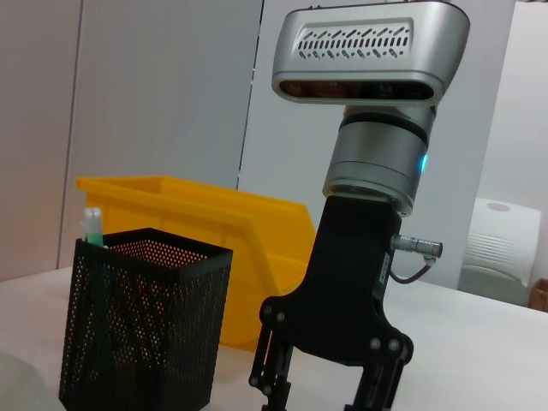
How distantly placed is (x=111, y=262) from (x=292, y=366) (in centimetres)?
21.2

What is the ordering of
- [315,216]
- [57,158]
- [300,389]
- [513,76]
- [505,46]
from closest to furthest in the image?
[300,389]
[57,158]
[505,46]
[315,216]
[513,76]

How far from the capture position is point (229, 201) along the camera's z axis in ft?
1.901

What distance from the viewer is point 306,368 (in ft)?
1.470

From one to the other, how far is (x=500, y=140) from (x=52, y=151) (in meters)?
2.620

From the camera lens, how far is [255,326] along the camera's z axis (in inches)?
17.46

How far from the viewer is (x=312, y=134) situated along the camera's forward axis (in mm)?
907

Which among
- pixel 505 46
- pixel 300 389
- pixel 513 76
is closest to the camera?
pixel 300 389

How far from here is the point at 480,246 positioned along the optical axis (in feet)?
8.798

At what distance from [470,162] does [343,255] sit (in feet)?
2.079

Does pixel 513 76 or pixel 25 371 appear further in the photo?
pixel 513 76

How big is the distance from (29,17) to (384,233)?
437mm

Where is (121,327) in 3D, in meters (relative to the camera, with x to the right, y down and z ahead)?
(-0.085, 0.070, 0.305)

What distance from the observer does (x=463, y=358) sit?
20.76 inches

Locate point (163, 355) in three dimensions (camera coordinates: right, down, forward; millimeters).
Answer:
(-59, 84, 298)

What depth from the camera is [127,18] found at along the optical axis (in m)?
0.632

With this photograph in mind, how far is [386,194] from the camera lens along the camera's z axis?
0.833 ft

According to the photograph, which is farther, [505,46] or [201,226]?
[505,46]

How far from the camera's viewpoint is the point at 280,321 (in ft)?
0.860

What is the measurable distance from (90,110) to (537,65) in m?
2.608

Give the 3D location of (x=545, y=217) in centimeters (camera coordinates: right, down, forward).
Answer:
(142.6, 4.7, 270.6)

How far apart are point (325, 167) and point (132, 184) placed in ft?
1.394
